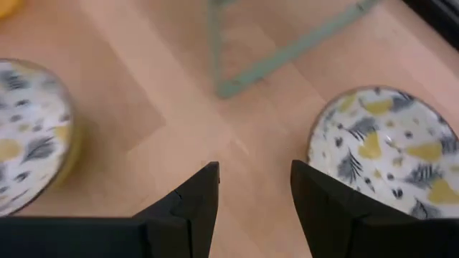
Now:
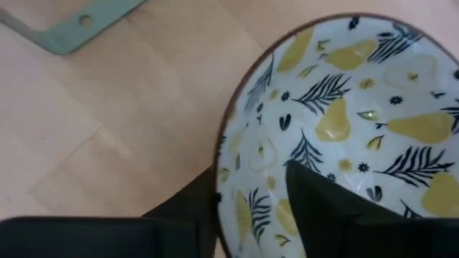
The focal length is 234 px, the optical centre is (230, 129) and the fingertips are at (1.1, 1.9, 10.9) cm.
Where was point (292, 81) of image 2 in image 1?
[344, 118]
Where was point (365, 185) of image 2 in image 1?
[391, 188]
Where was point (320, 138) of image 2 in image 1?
[360, 155]
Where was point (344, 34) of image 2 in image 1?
[373, 95]
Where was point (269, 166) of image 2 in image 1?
[329, 166]
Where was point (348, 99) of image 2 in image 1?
[378, 132]
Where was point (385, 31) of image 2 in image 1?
[395, 95]
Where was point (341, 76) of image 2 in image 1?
[373, 117]
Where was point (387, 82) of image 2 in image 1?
[401, 123]
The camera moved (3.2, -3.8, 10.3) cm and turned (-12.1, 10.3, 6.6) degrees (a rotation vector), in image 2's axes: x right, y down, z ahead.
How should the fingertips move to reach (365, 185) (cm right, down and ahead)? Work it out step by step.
Same point in image 1: (391, 188)
Lens distortion: small
Corrected for the turn = (391, 188) rotated by (12.1, -10.3, -6.6) degrees = (335, 120)
Disparity in y = 120 - 185 = -65 px
Pixels from centre = 120 - 129 = -9 px
Depth = (focal length · move down - pixels from centre · move ahead) / disparity = (234 · (-3.8) - (-9) · 10.3) / (-65) = (-889.2 - (-92.7)) / (-65) = -796.5 / (-65) = 12.3 cm
Right of the camera = (x - centre x) · depth / focal length = (365 - 230) · 12.3 / 234 = 7.1 cm
Down from the camera = (y - centre y) · depth / focal length = (185 - 129) · 12.3 / 234 = 2.9 cm
From the fingertips = (right, down, depth) - fingertips = (7.1, 2.9, 12.3) - (1.1, 1.9, 10.9) = (6.0, 1.0, 1.4) cm
Between the fingers? no
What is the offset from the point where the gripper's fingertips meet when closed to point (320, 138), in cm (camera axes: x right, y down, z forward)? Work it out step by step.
Same point in image 1: (360, 155)
Lens distortion: small
Corrected for the turn = (360, 155) rotated by (12.1, -10.3, -6.6) degrees = (309, 94)
Disparity in y = 94 - 138 = -44 px
Pixels from centre = 94 - 129 = -35 px
Depth = (focal length · move down - pixels from centre · move ahead) / disparity = (234 · (-3.8) - (-35) · 10.3) / (-44) = (-889.2 - (-360.5)) / (-44) = -528.7 / (-44) = 12.0 cm
Right of the camera = (x - centre x) · depth / focal length = (320 - 230) · 12.0 / 234 = 4.6 cm
Down from the camera = (y - centre y) · depth / focal length = (138 - 129) · 12.0 / 234 = 0.5 cm
From the fingertips = (right, down, depth) - fingertips = (4.6, 0.5, 12.0) - (1.1, 1.9, 10.9) = (3.5, -1.4, 1.1) cm
Between the fingers? no
